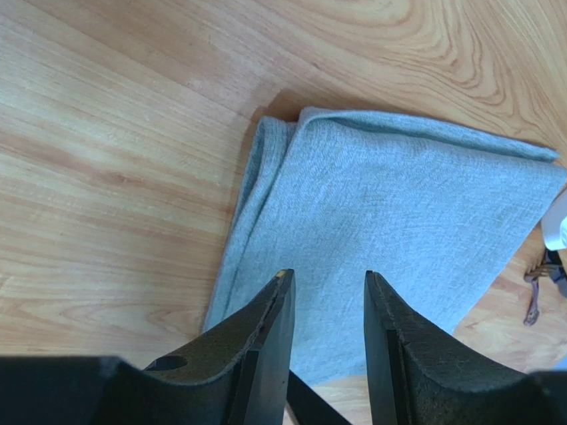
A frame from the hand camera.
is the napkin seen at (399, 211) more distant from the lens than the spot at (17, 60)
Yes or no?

yes

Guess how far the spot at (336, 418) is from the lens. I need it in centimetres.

23.0

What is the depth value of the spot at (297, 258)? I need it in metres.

0.265

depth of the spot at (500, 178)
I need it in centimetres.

27.9

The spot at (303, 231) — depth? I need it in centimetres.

25.0

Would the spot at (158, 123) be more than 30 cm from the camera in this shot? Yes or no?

no

